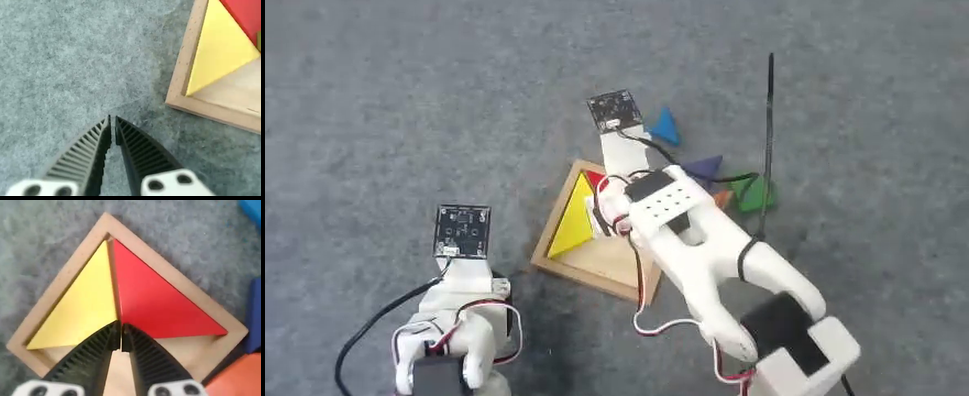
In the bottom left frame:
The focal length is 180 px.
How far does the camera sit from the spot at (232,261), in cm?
about 12.5 cm
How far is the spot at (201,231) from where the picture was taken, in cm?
about 12.5 cm
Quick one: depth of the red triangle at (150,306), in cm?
about 12.4 cm
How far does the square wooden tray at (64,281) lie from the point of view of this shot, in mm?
about 136 mm
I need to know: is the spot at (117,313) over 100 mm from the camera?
yes
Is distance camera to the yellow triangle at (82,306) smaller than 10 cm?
no
